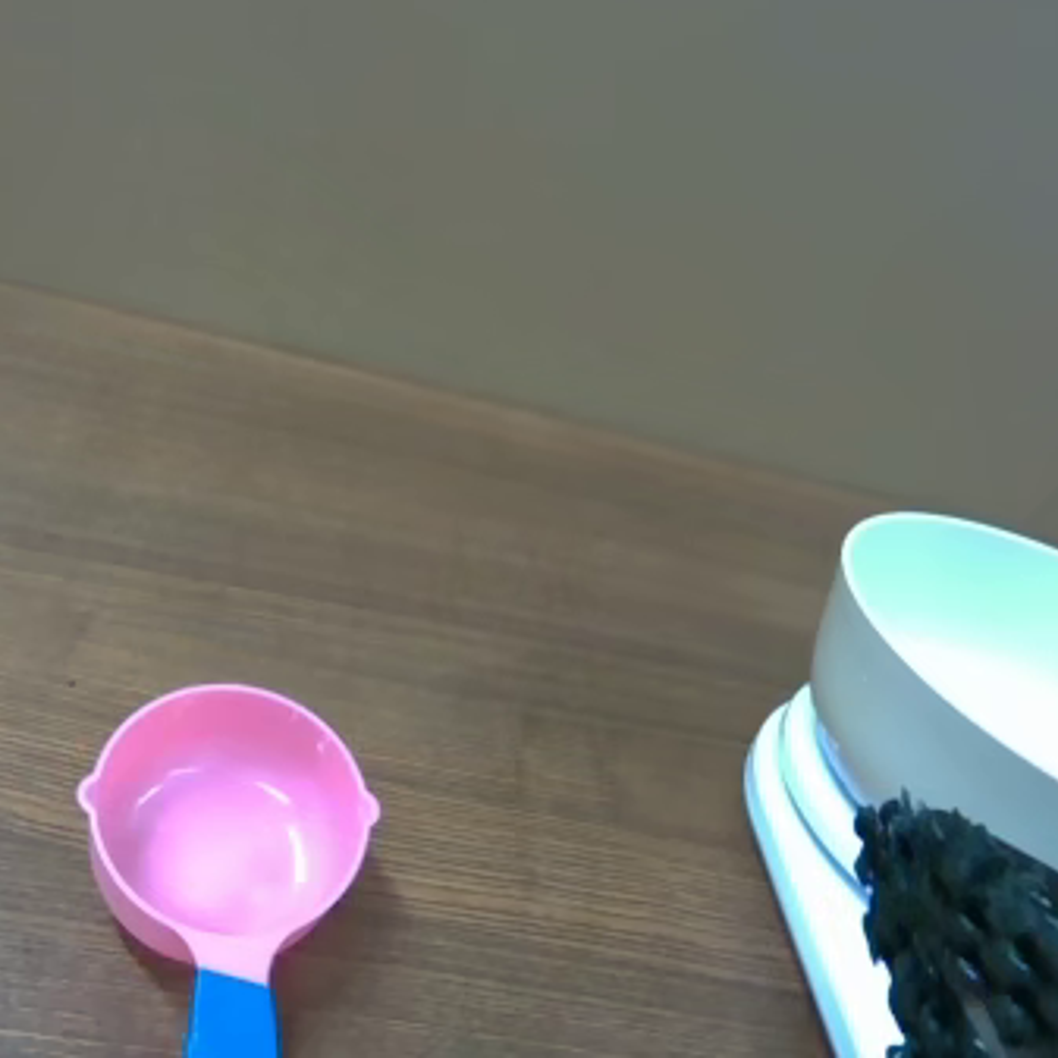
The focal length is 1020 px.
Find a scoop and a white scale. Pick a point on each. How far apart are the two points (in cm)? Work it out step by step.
Scoop: pixel (230, 805), depth ≈ 30.0 cm
White scale: pixel (795, 789), depth ≈ 34.1 cm
Difference in the image plane ≈ 18.2 cm
Depth difference = 34.1 - 30.0 = 4.1 cm
Straight-line distance = √(difference in the image plane² + depth difference²) = √(18.2² + 4.1²) = 18.7 cm
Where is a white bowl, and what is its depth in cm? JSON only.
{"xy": [1031, 695], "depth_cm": 38.0}
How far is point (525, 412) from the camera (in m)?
0.630
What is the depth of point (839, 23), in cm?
52.4
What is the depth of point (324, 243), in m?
0.589
